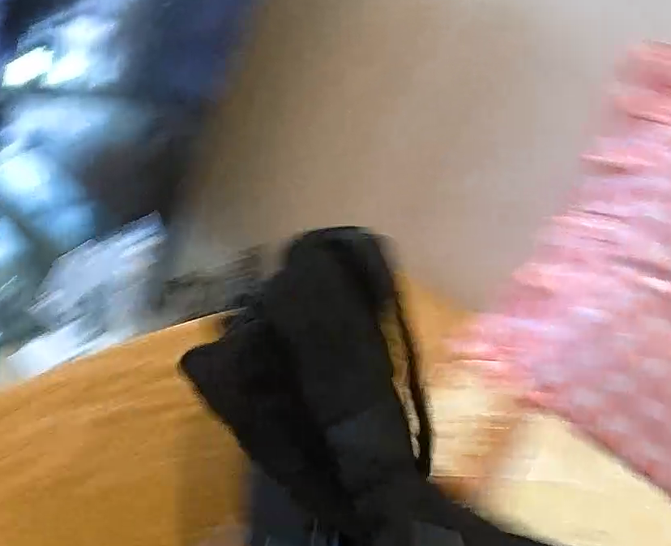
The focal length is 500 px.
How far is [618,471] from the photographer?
1.275 feet

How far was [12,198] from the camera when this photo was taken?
98.7 cm

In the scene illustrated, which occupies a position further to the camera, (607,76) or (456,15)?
(456,15)

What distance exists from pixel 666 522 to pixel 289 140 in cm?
71.2

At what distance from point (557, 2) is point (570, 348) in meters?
0.453

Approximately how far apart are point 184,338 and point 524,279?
38.3 cm

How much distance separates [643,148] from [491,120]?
0.653 feet

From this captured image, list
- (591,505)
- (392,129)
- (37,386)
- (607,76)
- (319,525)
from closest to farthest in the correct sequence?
(319,525), (37,386), (591,505), (607,76), (392,129)

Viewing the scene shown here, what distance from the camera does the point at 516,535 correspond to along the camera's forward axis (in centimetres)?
23.9

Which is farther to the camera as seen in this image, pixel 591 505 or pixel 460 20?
pixel 460 20

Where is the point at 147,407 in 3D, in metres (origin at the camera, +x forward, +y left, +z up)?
(0.261, 0.108, -0.072)

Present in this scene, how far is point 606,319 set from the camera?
0.436 metres

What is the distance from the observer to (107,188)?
77.4 cm

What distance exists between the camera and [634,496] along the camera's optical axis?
358 mm

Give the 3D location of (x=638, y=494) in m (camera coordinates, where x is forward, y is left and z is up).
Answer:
(0.363, -0.279, -0.192)

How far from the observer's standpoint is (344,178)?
0.728 meters

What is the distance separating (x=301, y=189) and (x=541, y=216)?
36.0 cm

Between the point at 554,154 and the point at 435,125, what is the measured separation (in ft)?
0.538

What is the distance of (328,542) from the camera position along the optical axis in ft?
0.267

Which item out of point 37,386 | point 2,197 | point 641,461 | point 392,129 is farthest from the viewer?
point 2,197

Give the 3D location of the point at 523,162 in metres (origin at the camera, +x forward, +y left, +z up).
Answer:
(0.593, -0.232, 0.147)

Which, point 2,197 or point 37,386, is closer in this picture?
point 37,386

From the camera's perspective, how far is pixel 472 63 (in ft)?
2.020
